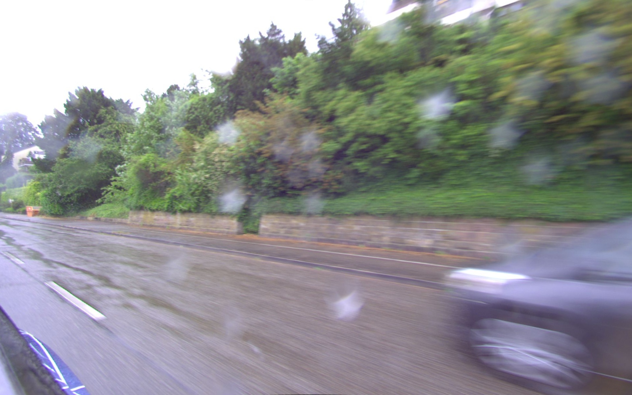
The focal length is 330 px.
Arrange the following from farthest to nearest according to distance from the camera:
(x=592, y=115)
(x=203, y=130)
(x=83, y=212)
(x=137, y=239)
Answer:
(x=83, y=212) > (x=203, y=130) > (x=137, y=239) > (x=592, y=115)

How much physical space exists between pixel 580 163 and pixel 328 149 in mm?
6518

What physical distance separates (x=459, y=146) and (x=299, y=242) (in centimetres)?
595

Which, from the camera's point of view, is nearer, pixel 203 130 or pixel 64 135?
pixel 203 130

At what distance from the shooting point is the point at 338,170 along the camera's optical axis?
11001 millimetres

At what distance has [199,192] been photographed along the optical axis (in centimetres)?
1556

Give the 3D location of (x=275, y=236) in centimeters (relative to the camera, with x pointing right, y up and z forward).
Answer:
(-139, -151, 1276)

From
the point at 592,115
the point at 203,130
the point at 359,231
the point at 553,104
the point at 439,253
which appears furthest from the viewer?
the point at 203,130

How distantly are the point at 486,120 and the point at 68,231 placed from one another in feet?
69.4

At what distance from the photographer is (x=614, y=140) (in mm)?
6592

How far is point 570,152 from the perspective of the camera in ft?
24.1

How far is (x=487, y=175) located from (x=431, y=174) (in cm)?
146

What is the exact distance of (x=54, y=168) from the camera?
101 ft

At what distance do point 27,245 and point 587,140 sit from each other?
1763 centimetres

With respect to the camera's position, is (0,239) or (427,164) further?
(0,239)

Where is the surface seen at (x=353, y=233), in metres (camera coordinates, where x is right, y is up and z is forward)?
(1.35, -1.14, 10.42)

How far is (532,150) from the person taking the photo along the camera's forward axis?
7877 millimetres

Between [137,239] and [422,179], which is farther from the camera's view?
[137,239]

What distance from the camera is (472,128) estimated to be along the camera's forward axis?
907 cm

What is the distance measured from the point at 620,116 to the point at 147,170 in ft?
67.4

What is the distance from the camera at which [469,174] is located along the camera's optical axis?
28.7ft

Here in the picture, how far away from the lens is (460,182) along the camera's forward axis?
8847mm

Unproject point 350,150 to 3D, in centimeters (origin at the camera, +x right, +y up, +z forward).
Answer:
(128, 144, 1061)
